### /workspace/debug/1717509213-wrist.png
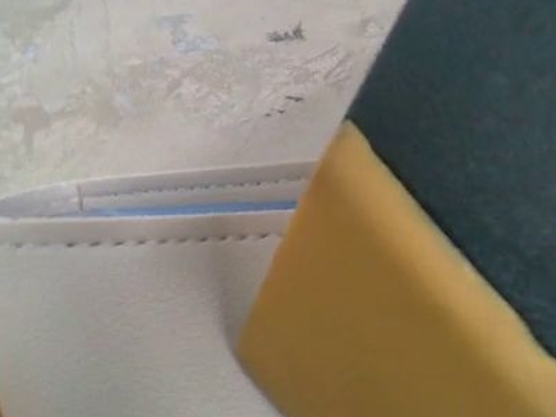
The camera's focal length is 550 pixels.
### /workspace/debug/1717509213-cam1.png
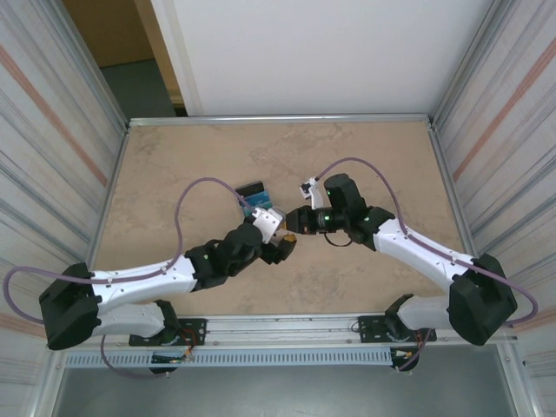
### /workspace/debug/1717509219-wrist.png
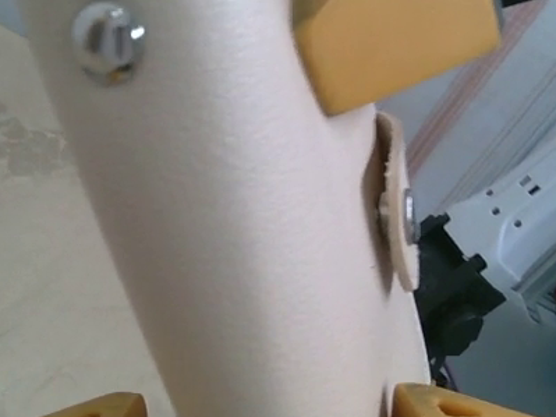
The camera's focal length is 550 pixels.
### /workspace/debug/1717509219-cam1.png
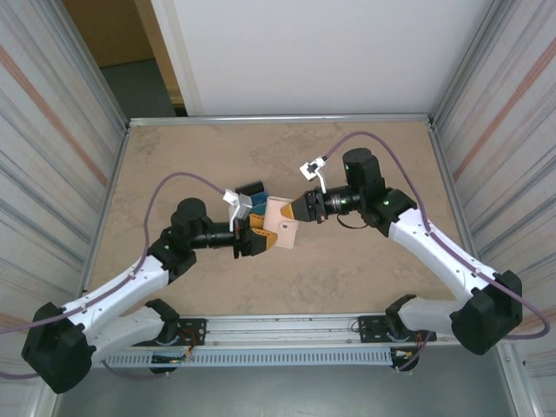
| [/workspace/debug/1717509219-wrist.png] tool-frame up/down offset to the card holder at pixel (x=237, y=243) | Up: 4 centimetres. |
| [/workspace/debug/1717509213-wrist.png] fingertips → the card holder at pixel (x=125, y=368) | 3 centimetres. |
